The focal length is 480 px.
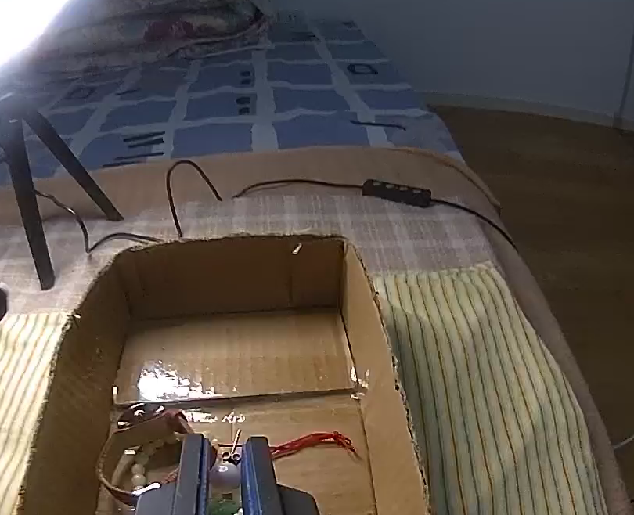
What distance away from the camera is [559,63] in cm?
160.6

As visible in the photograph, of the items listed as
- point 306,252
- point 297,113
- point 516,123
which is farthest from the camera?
point 516,123

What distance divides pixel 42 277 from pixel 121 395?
0.585ft

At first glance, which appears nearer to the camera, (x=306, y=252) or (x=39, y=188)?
(x=306, y=252)

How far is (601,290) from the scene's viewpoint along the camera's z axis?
0.935 meters

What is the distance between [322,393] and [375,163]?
0.333m

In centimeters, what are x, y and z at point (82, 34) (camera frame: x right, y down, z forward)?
(-52.1, -55.4, 96.5)

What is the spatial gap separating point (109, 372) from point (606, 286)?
1.036m

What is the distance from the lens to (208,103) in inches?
30.88

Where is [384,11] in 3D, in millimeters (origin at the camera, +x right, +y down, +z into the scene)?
(267, -844, 1499)

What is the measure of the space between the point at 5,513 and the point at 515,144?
1.620 m

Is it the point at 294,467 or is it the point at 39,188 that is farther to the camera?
the point at 39,188

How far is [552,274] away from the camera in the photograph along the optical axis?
97.8 centimetres

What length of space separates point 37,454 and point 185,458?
14.2 centimetres

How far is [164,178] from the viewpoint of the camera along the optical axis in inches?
20.62

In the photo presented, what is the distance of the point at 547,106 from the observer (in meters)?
1.713

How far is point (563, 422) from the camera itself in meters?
0.269

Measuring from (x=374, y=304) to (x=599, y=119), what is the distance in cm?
198.7

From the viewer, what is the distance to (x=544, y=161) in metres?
1.400

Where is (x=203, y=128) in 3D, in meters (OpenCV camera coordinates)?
(-0.161, -0.194, 0.687)

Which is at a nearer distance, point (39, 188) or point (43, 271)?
point (43, 271)

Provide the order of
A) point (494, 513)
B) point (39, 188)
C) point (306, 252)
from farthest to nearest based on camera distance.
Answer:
1. point (39, 188)
2. point (306, 252)
3. point (494, 513)

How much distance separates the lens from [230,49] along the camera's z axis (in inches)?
42.25
